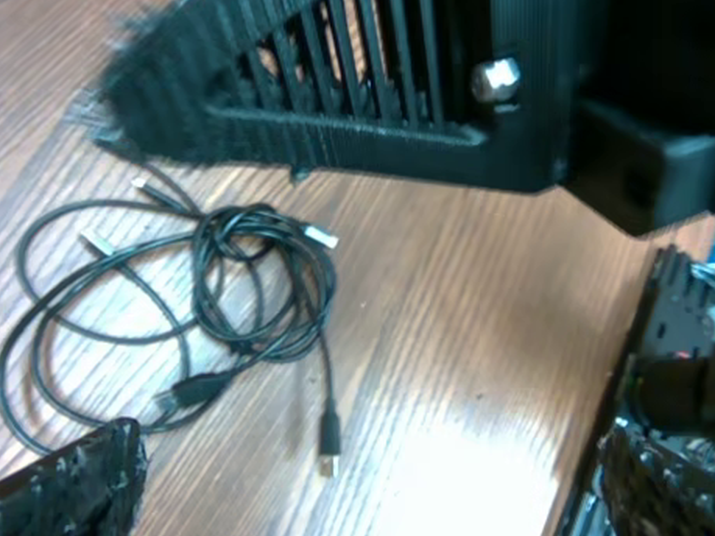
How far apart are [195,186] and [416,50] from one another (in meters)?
0.33

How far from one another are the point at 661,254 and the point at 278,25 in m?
0.51

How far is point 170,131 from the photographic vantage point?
78 millimetres

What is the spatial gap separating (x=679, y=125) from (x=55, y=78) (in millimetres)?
418

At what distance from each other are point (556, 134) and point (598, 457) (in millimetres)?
397

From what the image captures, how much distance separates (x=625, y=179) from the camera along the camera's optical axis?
8.3cm

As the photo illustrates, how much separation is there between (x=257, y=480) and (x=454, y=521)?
0.15 metres

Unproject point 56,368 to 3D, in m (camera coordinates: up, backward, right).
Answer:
(-0.064, -0.332, -0.192)

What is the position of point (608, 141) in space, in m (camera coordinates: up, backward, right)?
(0.021, -0.083, 0.042)

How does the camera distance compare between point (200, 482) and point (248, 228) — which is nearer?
point (200, 482)

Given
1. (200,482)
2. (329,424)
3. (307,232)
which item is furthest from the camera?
(307,232)

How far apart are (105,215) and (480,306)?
29.5 centimetres

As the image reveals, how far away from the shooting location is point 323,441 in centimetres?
35.9

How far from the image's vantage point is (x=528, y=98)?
82mm

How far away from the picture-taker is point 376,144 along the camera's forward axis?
85 millimetres

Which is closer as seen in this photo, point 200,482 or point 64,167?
point 200,482

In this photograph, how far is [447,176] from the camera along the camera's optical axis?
89 millimetres

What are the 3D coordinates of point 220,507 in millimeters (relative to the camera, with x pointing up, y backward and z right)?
(-158, -337, -90)

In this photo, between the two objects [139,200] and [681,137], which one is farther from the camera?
[139,200]

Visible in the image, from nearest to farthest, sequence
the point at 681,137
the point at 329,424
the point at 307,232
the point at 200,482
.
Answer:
the point at 681,137
the point at 200,482
the point at 329,424
the point at 307,232

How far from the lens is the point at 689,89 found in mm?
72

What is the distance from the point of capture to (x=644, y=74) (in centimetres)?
7.8

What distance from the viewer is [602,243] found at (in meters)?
0.47
